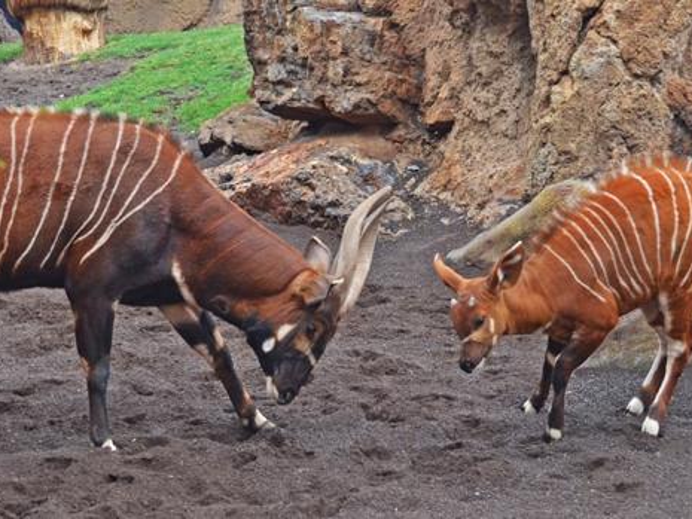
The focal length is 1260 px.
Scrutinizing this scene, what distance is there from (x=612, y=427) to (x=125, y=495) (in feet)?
7.30

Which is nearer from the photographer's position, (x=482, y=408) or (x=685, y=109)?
(x=482, y=408)

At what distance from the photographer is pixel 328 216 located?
9.80 meters

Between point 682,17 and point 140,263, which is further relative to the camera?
point 682,17

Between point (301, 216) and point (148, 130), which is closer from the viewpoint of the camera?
point (148, 130)

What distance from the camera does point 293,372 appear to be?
211 inches

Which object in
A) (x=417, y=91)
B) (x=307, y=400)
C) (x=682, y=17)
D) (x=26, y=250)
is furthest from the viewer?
(x=417, y=91)

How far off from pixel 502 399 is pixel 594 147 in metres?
3.20

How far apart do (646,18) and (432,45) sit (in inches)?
85.0

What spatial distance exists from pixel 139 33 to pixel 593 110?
52.7 ft

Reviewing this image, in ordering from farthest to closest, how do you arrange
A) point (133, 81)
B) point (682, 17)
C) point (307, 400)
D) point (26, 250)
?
point (133, 81), point (682, 17), point (307, 400), point (26, 250)

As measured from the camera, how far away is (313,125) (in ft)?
36.2

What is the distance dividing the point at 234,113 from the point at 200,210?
22.5 ft

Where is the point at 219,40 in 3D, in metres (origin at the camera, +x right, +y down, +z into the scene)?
(-1.98, -3.42, 19.70)

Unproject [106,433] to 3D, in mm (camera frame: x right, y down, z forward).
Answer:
(-998, 726, 5236)

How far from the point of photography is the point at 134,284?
5208 millimetres

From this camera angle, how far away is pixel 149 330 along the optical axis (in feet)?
25.6

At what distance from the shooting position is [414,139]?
34.4 ft

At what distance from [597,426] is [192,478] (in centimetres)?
188

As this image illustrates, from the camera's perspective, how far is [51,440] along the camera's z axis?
17.8 ft

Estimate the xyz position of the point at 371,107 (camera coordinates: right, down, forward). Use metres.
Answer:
(0.21, -1.26, 10.48)

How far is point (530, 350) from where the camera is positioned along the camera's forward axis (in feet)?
23.7

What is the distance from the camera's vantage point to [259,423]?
221 inches
